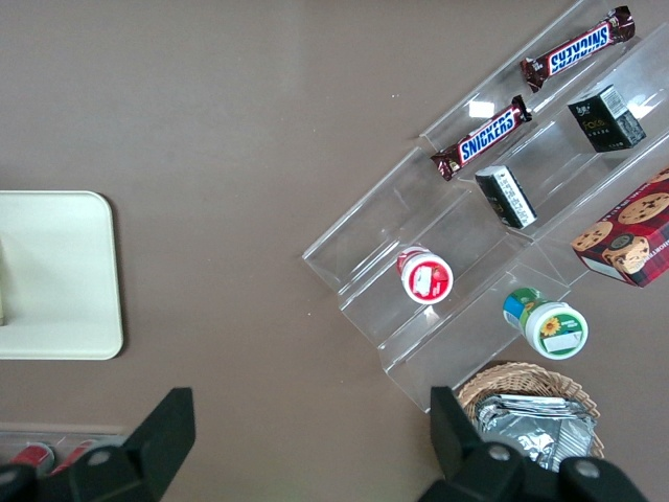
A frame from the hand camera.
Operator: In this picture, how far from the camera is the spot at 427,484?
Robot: roughly 67.7 cm
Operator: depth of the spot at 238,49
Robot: roughly 57.2 cm
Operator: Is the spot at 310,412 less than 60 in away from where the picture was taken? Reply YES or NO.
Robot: YES
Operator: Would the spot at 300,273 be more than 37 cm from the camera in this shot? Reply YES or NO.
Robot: YES
